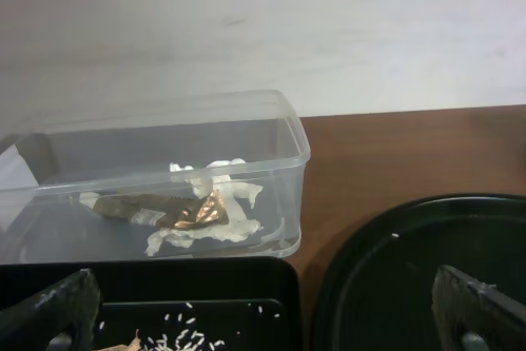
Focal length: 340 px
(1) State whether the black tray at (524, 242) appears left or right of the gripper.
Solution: right
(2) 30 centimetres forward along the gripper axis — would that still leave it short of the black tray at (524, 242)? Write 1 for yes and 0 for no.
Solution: 0
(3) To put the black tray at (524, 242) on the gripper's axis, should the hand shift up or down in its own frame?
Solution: down
